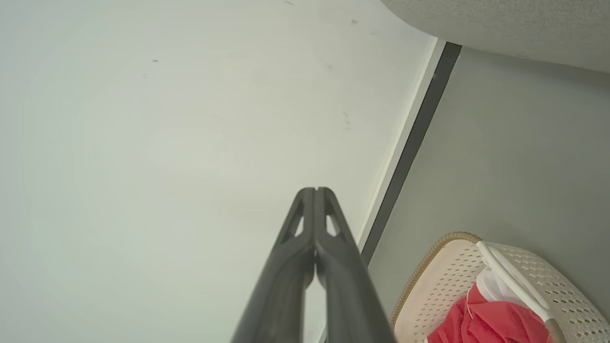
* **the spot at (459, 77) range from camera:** 641 mm
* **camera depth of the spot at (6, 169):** 605 mm
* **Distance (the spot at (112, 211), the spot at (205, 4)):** 473 mm
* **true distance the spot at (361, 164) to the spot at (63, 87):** 594 mm
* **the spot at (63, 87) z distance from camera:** 566 mm
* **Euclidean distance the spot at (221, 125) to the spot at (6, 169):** 409 mm
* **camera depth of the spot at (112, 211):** 698 mm
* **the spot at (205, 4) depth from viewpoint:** 546 mm
